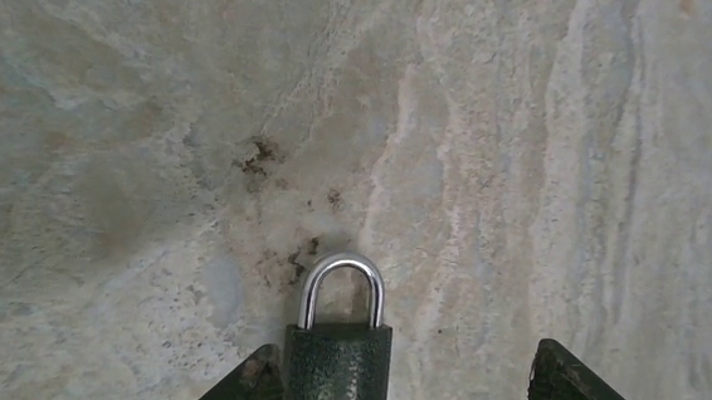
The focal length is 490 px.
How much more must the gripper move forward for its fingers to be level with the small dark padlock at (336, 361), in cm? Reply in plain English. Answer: The along-axis distance from the fingertips to the small dark padlock at (336, 361) works out to 3.5 cm.
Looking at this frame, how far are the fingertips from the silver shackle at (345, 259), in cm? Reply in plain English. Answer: The Euclidean distance from the gripper fingertips to the silver shackle at (345, 259) is 5.9 cm.
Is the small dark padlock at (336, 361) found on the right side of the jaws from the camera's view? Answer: no
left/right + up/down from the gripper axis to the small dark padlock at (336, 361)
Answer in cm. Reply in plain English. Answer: The in-plane displacement from the gripper axis to the small dark padlock at (336, 361) amounts to 2.0 cm left and 3.4 cm down.
